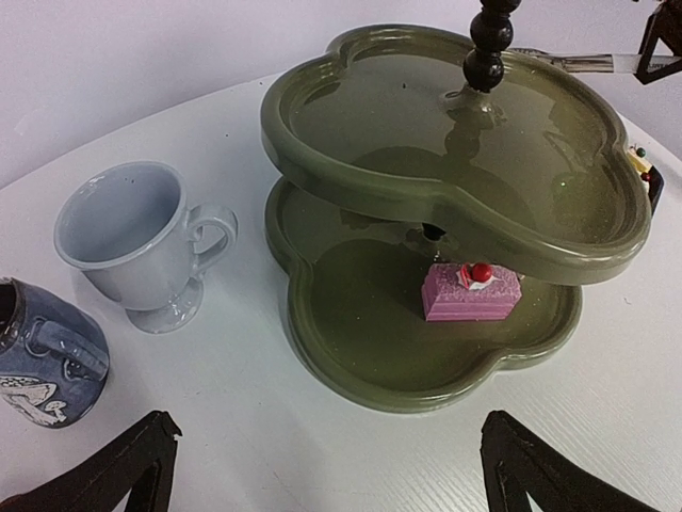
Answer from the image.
Measured along the camera's axes, the move that sends the pink cake at pixel (453, 296) to where the red cherry at pixel (482, 276) is comes to 0.8 inches to the right, 0.5 inches up and 0.1 inches back.
Answer: to be horizontally centred in the photo, the top tier moves left.
Vertical direction in the photo, the top tier to the red cherry: down.
